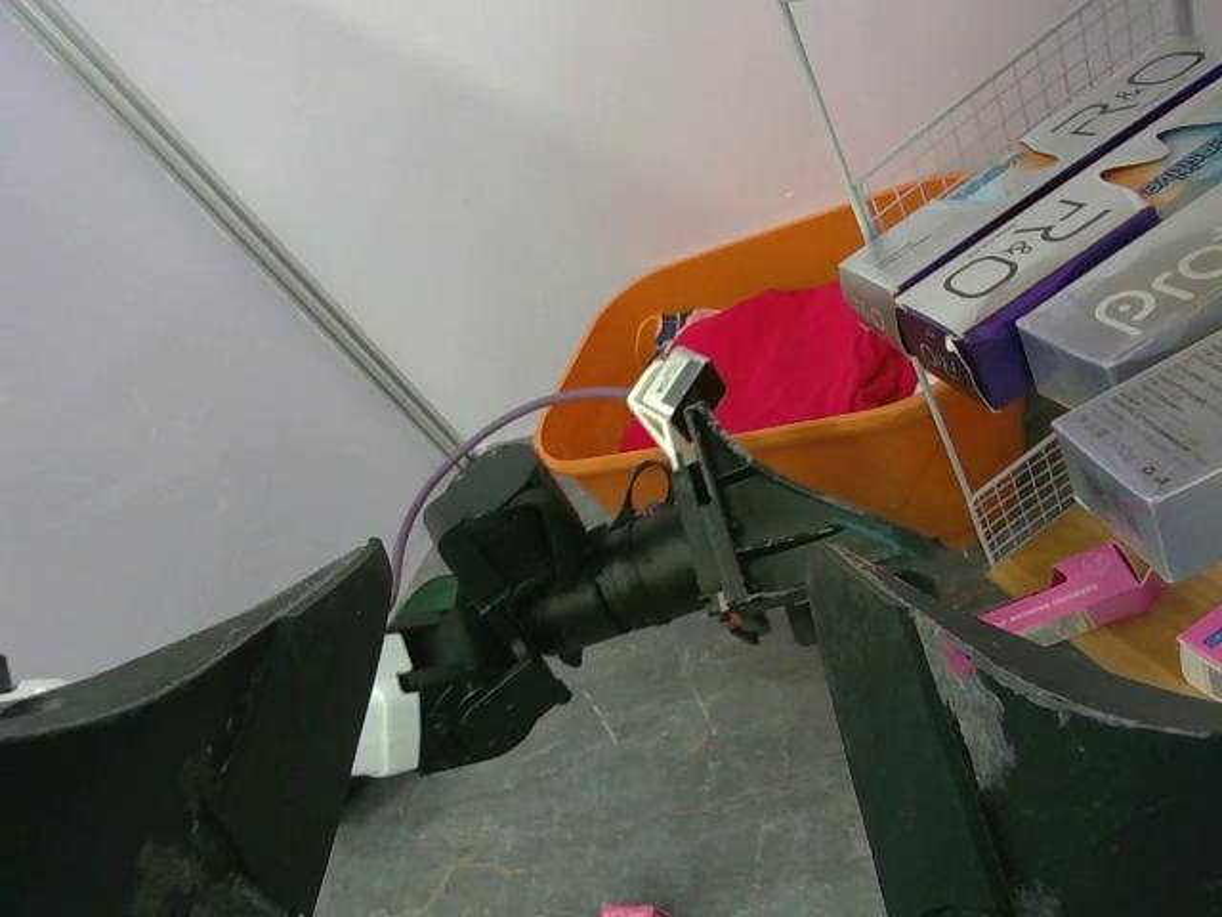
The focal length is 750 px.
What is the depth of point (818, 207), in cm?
66.3
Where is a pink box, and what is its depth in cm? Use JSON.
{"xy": [1096, 591], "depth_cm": 41.8}
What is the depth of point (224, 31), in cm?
72.8
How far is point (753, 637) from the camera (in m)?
0.368
